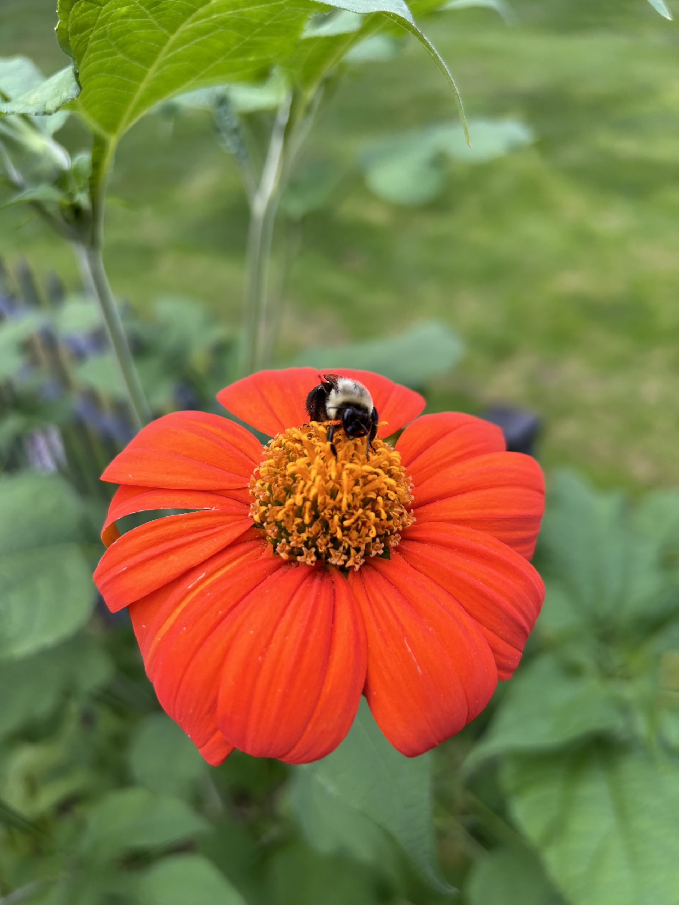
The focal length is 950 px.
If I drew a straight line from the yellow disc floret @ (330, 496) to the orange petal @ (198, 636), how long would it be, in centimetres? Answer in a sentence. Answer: That's roughly 3.5 centimeters.
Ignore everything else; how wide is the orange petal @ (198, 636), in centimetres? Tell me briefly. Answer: 1.5 centimeters, roughly.
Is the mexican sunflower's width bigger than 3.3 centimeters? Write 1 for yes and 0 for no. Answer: 1
